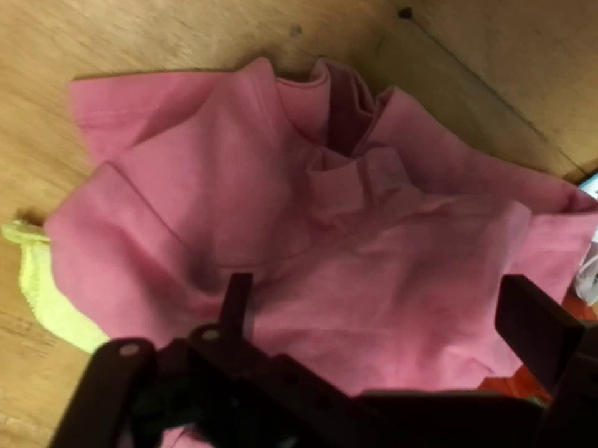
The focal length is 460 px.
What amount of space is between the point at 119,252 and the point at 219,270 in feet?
0.129

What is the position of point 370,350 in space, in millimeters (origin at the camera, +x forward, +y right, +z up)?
(183, 29, -51)

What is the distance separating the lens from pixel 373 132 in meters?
0.194

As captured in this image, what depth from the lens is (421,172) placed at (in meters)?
0.208

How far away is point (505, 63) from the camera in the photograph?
0.211 meters

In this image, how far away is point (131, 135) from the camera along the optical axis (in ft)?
0.661

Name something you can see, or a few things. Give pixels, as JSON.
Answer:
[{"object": "red-and-green plush toy", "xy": [521, 380]}]

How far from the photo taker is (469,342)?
0.593 feet

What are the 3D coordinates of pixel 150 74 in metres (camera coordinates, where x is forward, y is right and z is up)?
(0.193, -0.063, 0.063)

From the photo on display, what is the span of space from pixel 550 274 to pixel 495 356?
54 millimetres

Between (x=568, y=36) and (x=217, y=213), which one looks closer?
(x=217, y=213)

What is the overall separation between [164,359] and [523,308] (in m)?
0.108

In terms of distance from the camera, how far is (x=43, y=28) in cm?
18.6

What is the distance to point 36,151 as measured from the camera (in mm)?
207

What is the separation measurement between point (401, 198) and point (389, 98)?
0.139 feet

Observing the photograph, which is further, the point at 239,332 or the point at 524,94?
the point at 524,94

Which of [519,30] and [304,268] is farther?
[519,30]

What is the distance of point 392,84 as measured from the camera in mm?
210
